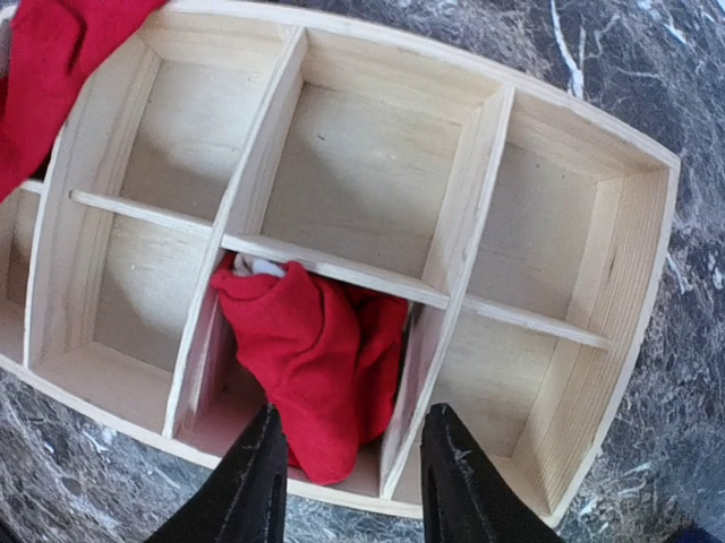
What's the z-distance of the surface at x=348, y=232 from the camera?
A: 31.2 cm B: 4.4 cm C: 8.4 cm D: 16.2 cm
D
Next: the surface at x=316, y=278 or the surface at x=186, y=132, which is closer to the camera?
A: the surface at x=186, y=132 B: the surface at x=316, y=278
B
More than 5 cm between the camera and the wooden tray at x=623, y=339?
A: No B: Yes
B
Find which of the surface at x=255, y=393 and the surface at x=363, y=492 lies farther from the camera.
A: the surface at x=363, y=492 B: the surface at x=255, y=393
B
How much farther than the surface at x=458, y=104 is the surface at x=127, y=483 from the camera?
A: 8.7 cm B: 18.6 cm C: 1.9 cm D: 4.1 cm
D
